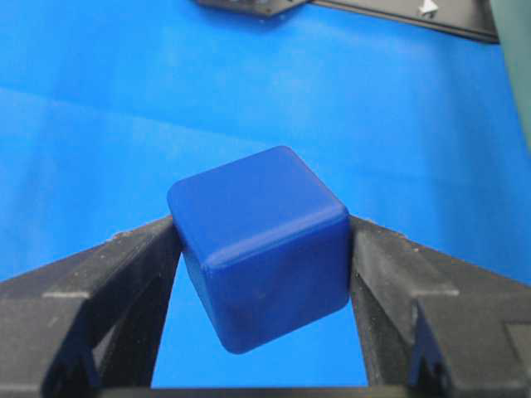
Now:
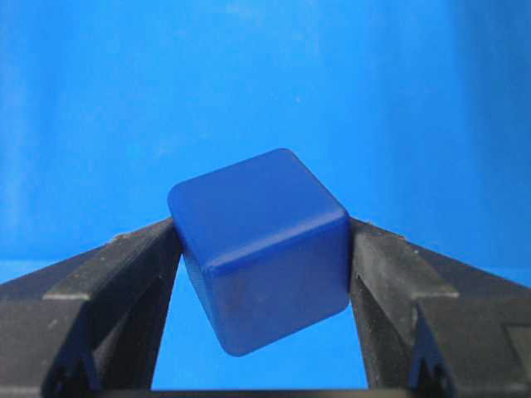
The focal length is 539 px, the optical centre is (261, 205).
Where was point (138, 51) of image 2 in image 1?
hidden
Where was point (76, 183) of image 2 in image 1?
hidden
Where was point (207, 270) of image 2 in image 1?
moved
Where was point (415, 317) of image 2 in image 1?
on the gripper
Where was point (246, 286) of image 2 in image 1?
moved
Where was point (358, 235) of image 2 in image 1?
on the gripper
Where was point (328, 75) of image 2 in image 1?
hidden
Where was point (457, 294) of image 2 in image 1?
on the gripper
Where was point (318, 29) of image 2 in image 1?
hidden
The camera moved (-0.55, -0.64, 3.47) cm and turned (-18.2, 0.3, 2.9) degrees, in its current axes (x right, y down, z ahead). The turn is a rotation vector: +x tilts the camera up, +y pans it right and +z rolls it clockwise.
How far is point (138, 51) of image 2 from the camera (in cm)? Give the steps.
Same point in image 1: hidden, so can't triangulate
Depth by eye ≈ 42.1 cm
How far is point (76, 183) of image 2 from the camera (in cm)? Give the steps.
Same point in image 1: hidden, so can't triangulate
Depth by eye ≈ 38.7 cm
